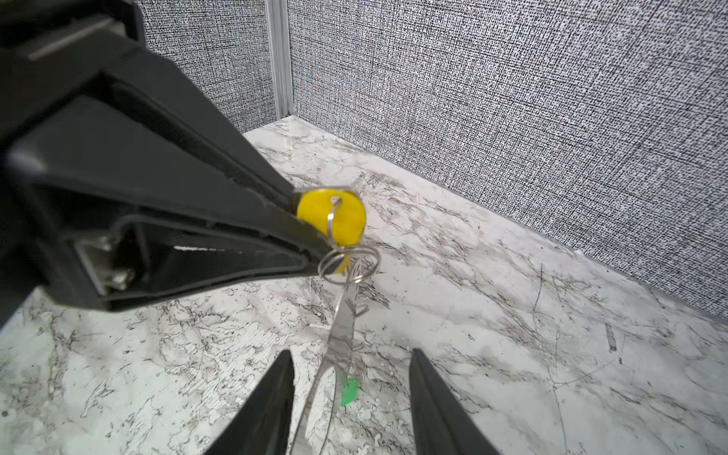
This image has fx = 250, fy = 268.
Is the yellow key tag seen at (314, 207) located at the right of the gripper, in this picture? no
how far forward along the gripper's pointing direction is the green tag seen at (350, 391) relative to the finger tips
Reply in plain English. Moving straight along its axis, the tool tip reaches the level of the green tag seen at (350, 391) after 11.0 centimetres.
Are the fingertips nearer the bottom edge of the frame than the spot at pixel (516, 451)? No.
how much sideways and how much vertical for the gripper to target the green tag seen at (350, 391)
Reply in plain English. For a straight-on approach to the green tag seen at (350, 391), shift the end effector 0.1 centimetres left and 20.1 centimetres down.
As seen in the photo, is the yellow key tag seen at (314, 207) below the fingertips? No.
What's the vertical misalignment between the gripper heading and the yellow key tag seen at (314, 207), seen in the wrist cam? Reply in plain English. In the tool frame, the yellow key tag seen at (314, 207)'s up/down displacement from the approach line is 5.4 centimetres up.
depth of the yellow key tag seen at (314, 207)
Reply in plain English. Seen from the camera, the yellow key tag seen at (314, 207) lies at a depth of 8.2 centimetres.
